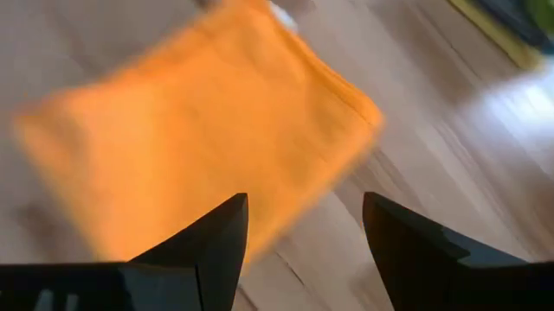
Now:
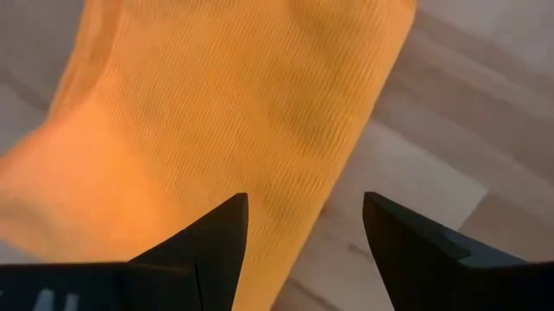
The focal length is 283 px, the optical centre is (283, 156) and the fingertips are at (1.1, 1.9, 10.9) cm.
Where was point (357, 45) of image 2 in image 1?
[340, 138]
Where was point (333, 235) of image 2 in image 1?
[277, 254]
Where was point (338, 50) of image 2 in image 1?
[330, 136]
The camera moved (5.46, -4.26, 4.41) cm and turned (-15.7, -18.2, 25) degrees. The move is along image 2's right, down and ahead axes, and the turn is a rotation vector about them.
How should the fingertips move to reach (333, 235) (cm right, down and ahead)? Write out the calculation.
Match in image 1: (277, 254)
Lens distortion: small
With the camera's turn undone = (277, 254) rotated by (15.7, 18.2, -25) degrees = (392, 152)
Parallax in y = 152 - 235 = -83 px
Pixels from centre = 152 - 156 = -4 px
Depth = (focal length * move down - pixels from centre * move ahead) / parallax = (283 * (-4.26) - (-4) * 4.41) / (-83) = (-1205.58 - (-17.64)) / (-83) = -1187.94 / (-83) = 14.3 cm
Right of the camera = (x - centre x) * depth / focal length = (333 - 283) * 14.3 / 283 = 2.5 cm
Down from the camera = (y - centre y) * depth / focal length = (235 - 156) * 14.3 / 283 = 4.0 cm
Offset = (right, down, depth) - fingertips = (2.5, 4.0, 14.3) - (1.1, 1.9, 10.9) = (1.4, 2.1, 3.4) cm
Would the fingertips close on that exact spot? no
